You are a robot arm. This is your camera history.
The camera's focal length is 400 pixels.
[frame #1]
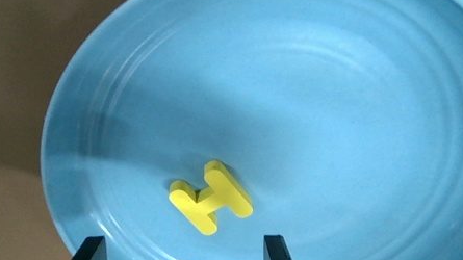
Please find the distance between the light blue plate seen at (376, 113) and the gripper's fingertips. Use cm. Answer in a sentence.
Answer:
From the fingertips, the distance to the light blue plate seen at (376, 113) comes to 9.9 cm.
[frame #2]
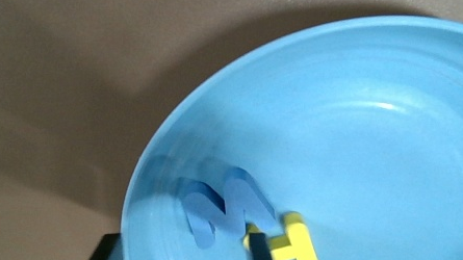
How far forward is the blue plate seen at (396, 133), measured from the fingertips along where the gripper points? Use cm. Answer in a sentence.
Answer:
The forward offset of the blue plate seen at (396, 133) from the gripper's fingertips along the gripper's pointing direction is 1.1 cm.
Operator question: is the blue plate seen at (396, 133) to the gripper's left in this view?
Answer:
No.
